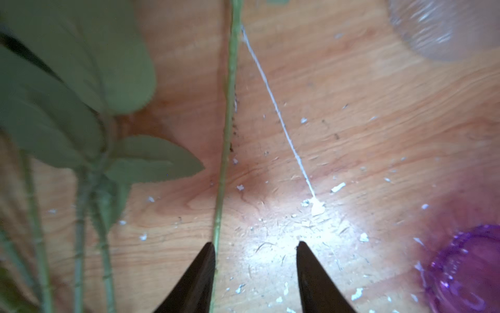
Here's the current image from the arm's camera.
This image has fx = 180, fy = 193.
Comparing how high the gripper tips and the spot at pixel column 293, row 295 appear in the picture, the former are higher.
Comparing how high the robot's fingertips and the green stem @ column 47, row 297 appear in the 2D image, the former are higher.
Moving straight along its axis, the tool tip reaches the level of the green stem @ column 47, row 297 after 12 millimetres.
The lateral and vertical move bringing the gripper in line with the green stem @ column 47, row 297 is 153 millimetres to the left and 62 millimetres down.
